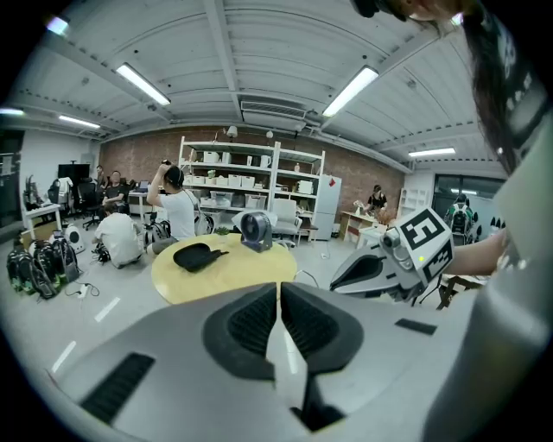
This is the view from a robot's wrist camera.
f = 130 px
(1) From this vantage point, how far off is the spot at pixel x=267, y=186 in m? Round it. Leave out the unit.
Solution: 2.9
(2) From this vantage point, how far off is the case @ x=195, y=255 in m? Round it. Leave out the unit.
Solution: 0.5
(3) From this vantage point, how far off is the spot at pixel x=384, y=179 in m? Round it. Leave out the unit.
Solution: 3.5
